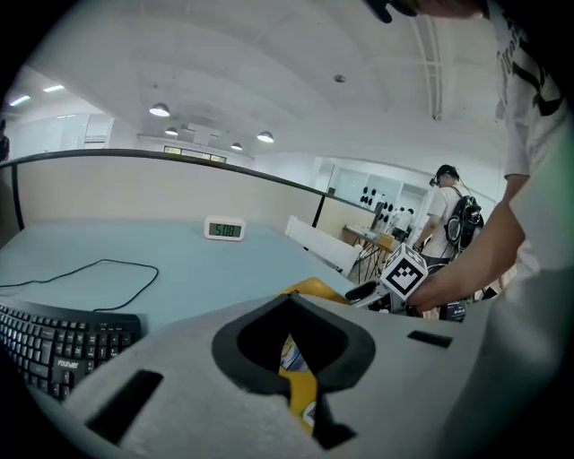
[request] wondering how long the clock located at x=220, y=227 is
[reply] around 0.140 m
